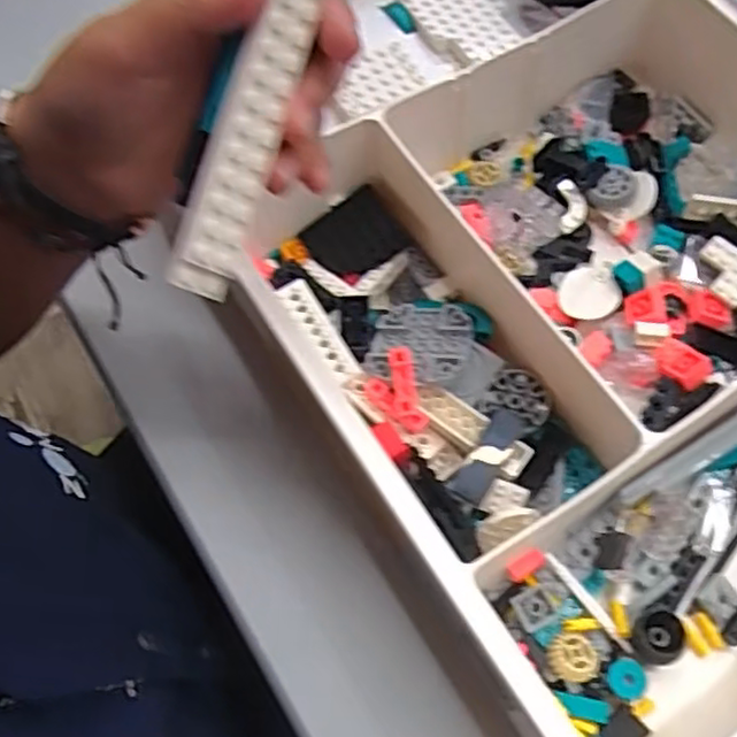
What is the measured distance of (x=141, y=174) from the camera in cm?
28.4

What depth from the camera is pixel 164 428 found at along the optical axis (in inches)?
15.73

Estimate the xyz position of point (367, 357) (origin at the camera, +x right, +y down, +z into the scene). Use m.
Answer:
(0.000, -0.005, 0.364)

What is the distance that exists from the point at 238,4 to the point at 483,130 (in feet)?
0.767

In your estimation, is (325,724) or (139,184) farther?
(325,724)

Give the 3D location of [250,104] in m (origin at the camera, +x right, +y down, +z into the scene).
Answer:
(-0.034, -0.078, 0.231)

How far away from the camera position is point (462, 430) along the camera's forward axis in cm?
34.2

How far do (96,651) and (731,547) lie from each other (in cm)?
26.9

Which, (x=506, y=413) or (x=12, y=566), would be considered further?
(x=506, y=413)

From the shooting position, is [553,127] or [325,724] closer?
[325,724]

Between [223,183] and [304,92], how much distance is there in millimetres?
39

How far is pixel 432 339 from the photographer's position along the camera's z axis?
0.360m

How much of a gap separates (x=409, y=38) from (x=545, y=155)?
0.097 m

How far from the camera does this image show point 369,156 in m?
0.387

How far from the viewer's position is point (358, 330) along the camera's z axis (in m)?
0.378

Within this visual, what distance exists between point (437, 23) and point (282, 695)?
352 millimetres

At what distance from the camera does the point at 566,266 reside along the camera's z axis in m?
0.406

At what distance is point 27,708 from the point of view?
220 mm

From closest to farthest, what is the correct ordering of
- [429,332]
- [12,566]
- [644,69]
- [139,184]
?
[12,566], [139,184], [429,332], [644,69]

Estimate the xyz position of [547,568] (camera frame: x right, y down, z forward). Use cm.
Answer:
(8.0, 8.9, 32.3)

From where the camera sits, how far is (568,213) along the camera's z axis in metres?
0.408

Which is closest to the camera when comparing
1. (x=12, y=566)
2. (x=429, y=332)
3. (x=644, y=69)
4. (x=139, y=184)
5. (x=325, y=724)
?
(x=12, y=566)

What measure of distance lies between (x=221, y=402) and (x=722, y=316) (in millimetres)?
260
